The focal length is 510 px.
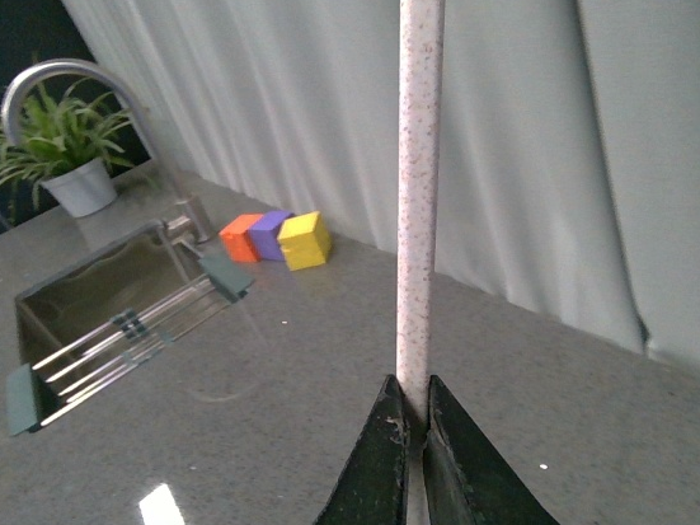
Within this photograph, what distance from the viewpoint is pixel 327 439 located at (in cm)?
48.6

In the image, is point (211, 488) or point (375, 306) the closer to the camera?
point (211, 488)

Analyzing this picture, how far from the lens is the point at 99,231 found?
4.305 feet

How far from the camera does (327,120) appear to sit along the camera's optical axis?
2.270 feet

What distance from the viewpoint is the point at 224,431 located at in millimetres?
547

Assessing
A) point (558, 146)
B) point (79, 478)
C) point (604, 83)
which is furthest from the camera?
point (79, 478)

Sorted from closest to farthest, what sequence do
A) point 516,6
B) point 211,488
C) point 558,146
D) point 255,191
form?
point 516,6
point 558,146
point 211,488
point 255,191

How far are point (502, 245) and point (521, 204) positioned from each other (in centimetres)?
6.4

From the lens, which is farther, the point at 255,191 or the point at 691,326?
the point at 255,191

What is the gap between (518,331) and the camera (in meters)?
0.520

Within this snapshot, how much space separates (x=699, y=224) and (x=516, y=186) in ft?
0.529

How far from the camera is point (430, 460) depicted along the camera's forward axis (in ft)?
0.266

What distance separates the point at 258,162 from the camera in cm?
99.6

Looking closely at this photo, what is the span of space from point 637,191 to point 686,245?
0.052 metres

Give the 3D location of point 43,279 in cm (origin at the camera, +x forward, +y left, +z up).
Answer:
(116.0, 70.1, -3.8)

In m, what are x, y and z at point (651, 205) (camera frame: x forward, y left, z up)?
(0.363, -0.219, 0.042)

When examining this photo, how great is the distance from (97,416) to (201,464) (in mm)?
225

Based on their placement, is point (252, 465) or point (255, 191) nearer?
point (252, 465)

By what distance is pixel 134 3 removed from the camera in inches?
43.25

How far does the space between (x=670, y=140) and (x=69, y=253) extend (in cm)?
129.9

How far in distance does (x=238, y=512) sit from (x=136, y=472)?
0.157 meters

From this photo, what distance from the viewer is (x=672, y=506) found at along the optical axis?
1.083 ft

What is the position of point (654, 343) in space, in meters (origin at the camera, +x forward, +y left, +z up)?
(0.421, -0.259, -0.069)
